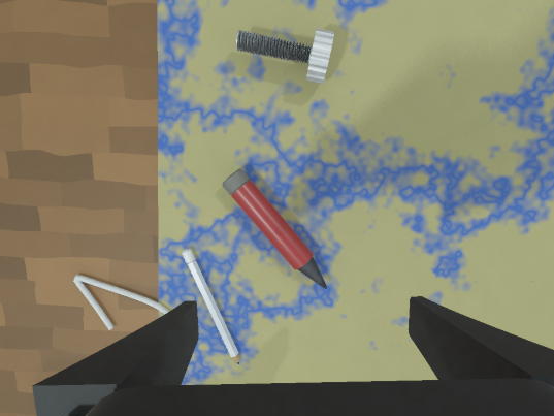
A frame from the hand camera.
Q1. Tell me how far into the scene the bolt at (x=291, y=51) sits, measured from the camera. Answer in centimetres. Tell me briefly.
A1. Around 19.6 cm.

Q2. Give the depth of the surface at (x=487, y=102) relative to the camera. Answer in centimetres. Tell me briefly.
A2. 21.1 cm or so.

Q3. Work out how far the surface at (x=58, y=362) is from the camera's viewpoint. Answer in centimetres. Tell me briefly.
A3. Roughly 25.2 cm.

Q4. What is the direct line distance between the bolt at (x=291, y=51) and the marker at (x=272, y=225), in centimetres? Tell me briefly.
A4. That's roughly 10.8 cm.

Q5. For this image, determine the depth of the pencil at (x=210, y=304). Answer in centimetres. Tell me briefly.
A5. I'd say 23.1 cm.

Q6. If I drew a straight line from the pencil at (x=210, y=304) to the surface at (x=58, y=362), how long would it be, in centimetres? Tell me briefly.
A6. Looks like 14.0 cm.

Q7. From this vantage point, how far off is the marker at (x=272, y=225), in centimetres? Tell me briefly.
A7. About 21.1 cm from the camera.

